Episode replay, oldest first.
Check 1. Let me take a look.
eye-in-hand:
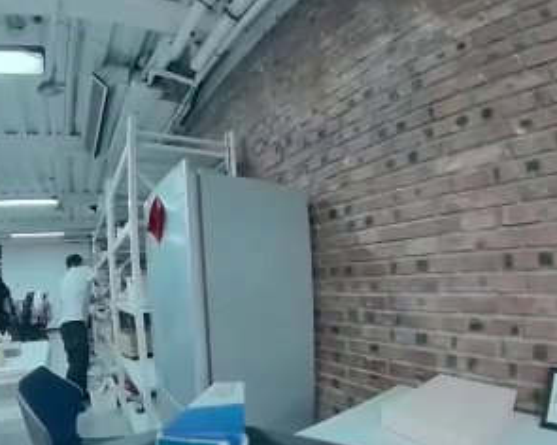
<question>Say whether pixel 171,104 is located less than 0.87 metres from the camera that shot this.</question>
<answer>No</answer>
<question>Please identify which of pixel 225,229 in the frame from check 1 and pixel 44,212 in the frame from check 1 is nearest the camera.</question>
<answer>Pixel 225,229 in the frame from check 1</answer>
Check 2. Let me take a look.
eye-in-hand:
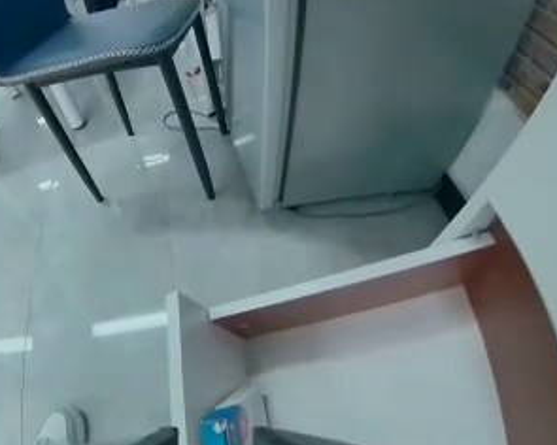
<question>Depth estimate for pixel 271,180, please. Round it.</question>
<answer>0.6 metres</answer>
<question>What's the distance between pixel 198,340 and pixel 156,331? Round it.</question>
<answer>0.4 metres</answer>
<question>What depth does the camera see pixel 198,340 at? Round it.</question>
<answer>0.2 metres</answer>
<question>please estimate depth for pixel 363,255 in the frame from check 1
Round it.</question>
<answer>1.1 metres</answer>
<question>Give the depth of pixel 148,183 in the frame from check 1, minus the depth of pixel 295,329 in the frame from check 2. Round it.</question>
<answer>1.0 metres</answer>
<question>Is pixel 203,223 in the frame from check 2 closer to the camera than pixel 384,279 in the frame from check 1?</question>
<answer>Yes</answer>
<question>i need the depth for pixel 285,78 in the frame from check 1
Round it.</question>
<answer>1.5 metres</answer>
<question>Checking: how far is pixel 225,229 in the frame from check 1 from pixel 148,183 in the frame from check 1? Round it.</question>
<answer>0.6 metres</answer>
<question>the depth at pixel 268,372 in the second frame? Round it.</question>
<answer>0.3 metres</answer>
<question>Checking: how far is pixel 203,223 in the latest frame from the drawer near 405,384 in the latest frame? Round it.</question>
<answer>0.6 metres</answer>
